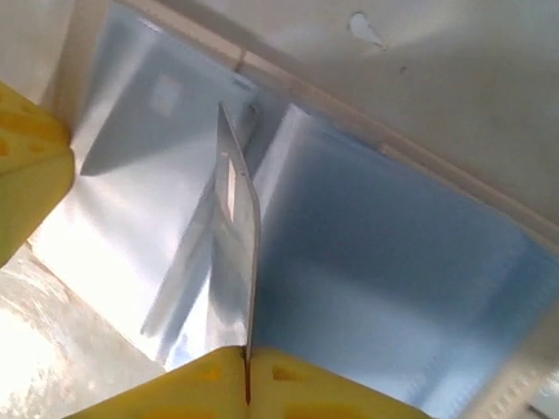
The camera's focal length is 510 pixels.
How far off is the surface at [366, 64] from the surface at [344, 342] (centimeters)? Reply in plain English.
Straight-line distance, the surface at [344, 342] to the surface at [366, 64]: 7.1 cm.
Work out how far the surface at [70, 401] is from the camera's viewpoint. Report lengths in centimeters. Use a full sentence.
Looking through the camera, the surface at [70, 401] is about 19.5 cm away.
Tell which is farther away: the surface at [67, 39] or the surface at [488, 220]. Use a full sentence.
As for the surface at [67, 39] and the surface at [488, 220], the farther away is the surface at [67, 39].
